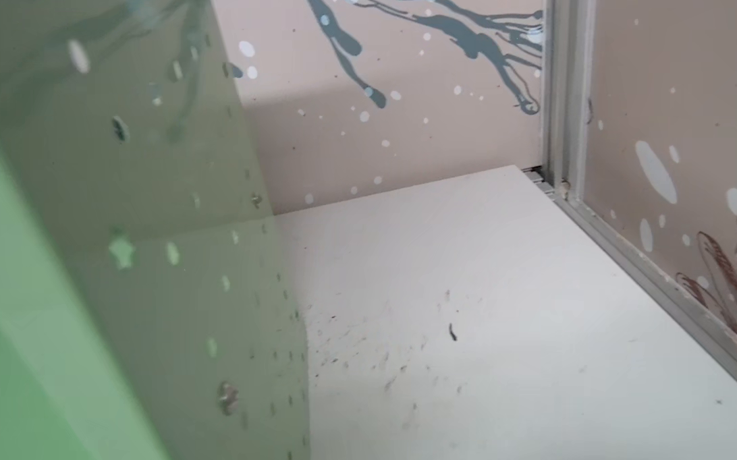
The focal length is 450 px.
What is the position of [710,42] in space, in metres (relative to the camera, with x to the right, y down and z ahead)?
(0.234, -0.120, 0.283)

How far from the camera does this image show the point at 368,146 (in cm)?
50.8

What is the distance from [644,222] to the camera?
39.9cm

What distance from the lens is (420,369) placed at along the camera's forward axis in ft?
0.956

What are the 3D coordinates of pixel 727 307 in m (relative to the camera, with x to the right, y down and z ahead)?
(0.277, 0.056, 0.316)

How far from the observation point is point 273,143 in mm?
500

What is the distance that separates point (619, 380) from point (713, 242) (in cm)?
15.2

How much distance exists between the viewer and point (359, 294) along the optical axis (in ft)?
1.210

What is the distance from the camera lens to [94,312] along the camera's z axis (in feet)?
0.275

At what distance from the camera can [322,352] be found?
1.061 feet

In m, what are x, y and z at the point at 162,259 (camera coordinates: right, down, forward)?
(-0.048, 0.007, 0.116)

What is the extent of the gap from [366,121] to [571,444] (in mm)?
361

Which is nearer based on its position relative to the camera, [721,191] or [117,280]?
[117,280]

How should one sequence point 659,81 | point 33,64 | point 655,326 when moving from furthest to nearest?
point 659,81 → point 655,326 → point 33,64

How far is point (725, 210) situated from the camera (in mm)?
298

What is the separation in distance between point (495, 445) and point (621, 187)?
30.2 cm

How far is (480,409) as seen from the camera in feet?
0.846

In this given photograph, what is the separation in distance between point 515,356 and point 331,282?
166 millimetres

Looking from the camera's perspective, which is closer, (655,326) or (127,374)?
(127,374)

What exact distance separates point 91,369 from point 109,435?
0.61 inches

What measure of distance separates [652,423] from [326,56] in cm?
40.1

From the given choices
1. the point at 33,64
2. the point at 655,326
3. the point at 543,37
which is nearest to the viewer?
the point at 33,64

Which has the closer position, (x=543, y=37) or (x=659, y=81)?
(x=659, y=81)
